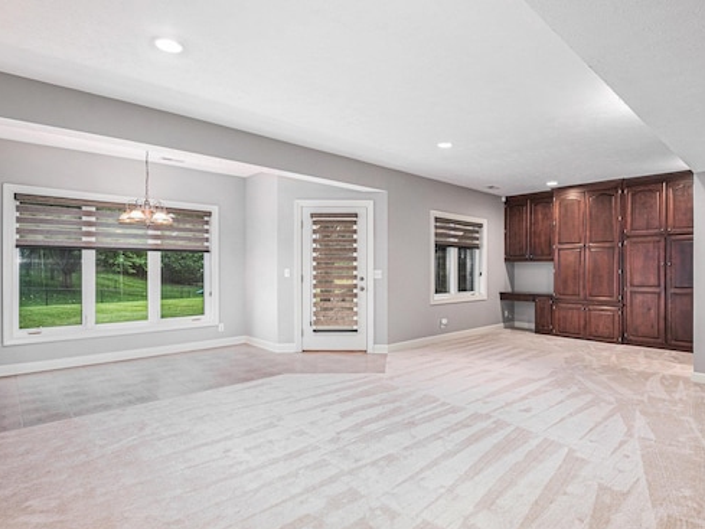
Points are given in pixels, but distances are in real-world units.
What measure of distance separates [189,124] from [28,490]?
2.97m

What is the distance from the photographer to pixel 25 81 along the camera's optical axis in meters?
3.34

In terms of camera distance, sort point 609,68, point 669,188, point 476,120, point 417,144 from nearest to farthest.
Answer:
point 609,68
point 476,120
point 417,144
point 669,188

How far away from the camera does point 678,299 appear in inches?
233

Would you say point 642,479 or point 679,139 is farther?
point 679,139

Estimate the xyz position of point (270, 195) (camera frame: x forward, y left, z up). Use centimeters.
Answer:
(650, 118, 102)

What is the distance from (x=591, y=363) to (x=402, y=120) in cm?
389

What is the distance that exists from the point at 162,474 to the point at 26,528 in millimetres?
653

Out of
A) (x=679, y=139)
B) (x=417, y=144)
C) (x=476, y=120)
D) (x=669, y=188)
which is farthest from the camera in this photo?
(x=669, y=188)

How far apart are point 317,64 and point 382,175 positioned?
324 cm

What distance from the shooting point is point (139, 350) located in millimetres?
6204

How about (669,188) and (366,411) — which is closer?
(366,411)

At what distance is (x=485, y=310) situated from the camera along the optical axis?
7847 millimetres

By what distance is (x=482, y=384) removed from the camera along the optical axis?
4558mm

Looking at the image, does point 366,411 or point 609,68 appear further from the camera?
point 366,411

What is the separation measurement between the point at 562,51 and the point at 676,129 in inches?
47.4

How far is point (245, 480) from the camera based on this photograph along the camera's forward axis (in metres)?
2.68

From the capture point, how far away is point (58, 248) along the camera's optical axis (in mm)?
5683

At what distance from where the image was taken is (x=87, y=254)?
19.4 feet

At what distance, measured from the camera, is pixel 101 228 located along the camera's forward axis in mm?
5965

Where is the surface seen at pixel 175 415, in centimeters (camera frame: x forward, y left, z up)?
(384, 147, -126)

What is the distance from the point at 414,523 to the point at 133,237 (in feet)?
18.0

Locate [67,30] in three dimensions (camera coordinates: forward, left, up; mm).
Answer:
(2616, 1634, 1351)
